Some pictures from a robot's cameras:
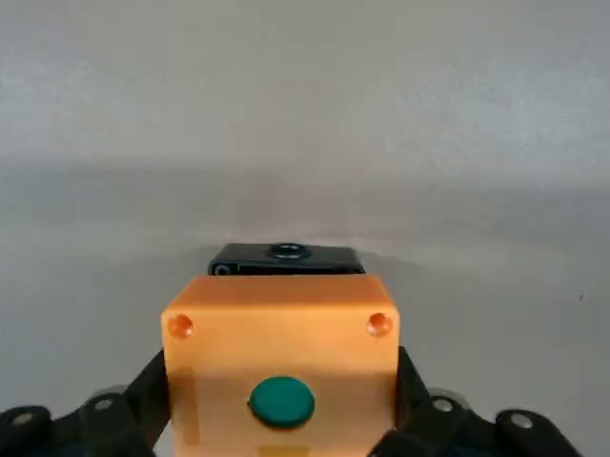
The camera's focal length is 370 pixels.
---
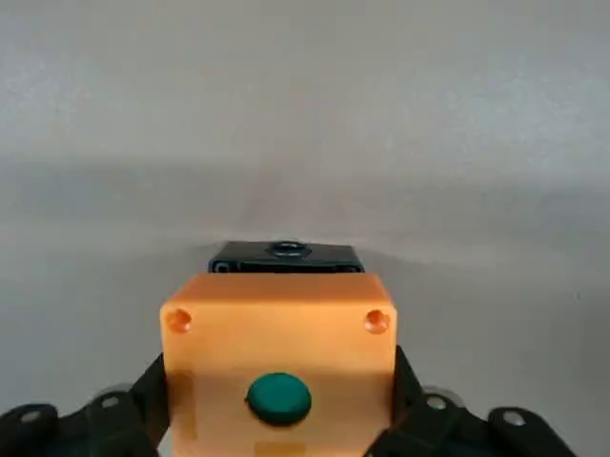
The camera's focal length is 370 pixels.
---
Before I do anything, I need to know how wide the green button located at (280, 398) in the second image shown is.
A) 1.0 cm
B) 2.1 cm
B

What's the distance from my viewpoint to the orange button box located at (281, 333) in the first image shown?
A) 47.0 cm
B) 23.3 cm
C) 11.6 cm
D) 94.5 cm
C

